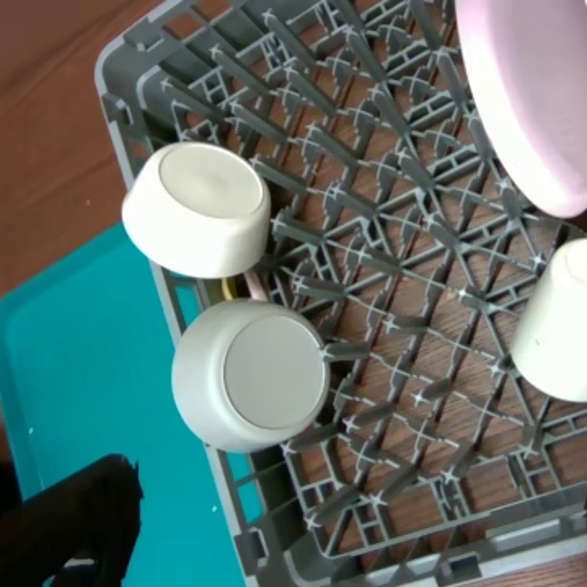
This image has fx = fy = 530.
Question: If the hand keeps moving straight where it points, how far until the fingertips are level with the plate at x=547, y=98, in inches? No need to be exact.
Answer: 11

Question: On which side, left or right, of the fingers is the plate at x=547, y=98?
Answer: right

